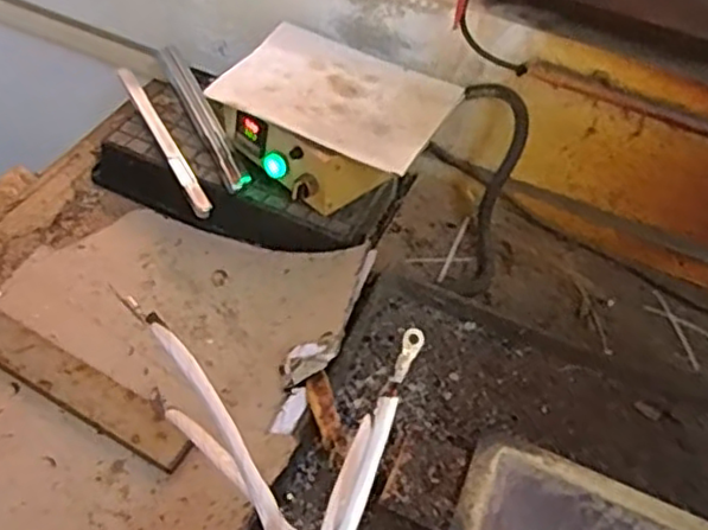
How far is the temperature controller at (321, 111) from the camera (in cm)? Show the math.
Edge pixels: (260, 44), (408, 169)
Actual size ≈ 23.7 cm
Size in pixels = √((408 - 260)² + (169 - 44)²) = 194 px
Focal length ≈ 760 px
Distance = focal length × actual size / size in pixels = 760 × 23.7 / 194 = 92.8 cm
